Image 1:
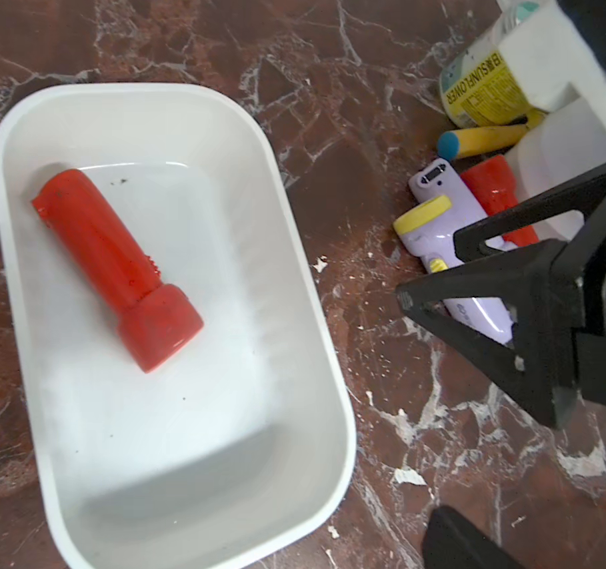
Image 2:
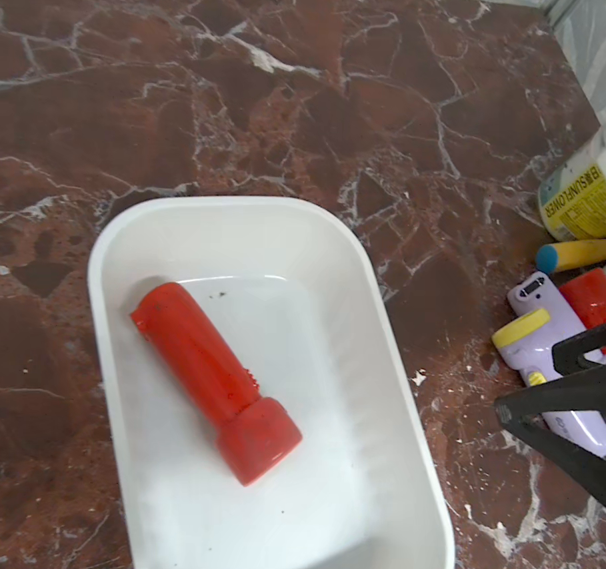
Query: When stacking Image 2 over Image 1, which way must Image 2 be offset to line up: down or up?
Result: Up.
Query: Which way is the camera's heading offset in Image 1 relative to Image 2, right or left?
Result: Right.
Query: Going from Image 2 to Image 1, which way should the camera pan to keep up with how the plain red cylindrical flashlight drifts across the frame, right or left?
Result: Left.
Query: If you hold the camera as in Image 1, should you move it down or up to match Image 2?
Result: Up.
